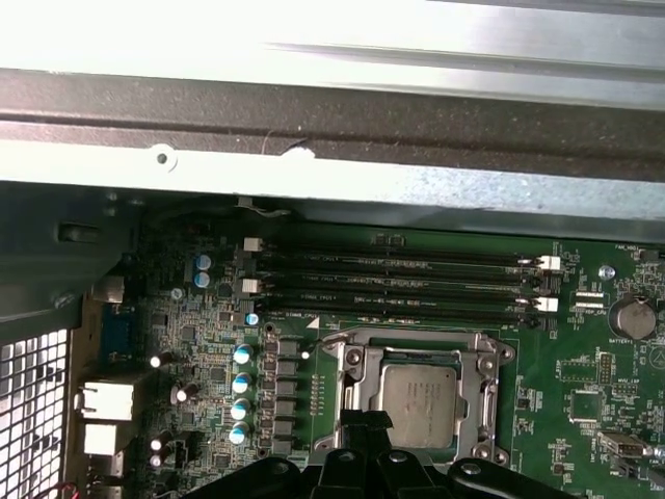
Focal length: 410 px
Q1. Of the surface at column 51, row 127 and the surface at column 287, row 258, which is a longer way from the camera? Answer in a sentence.
A1. The surface at column 287, row 258 is deeper.

Q2. Estimate the camera's range to the surface at column 488, row 388. Answer in a sentence.
A2. The depth is 21.2 centimetres.

Q3. Which is nearer to the camera, would you say: the surface at column 105, row 92 or the surface at column 104, row 261? Answer in a sentence.
A3. I'd say the surface at column 105, row 92.

Q4. Estimate, in the real 3D scene, the distance from the surface at column 287, row 258 to the surface at column 488, row 388. Tell me briefly.
A4. About 12.5 centimetres apart.

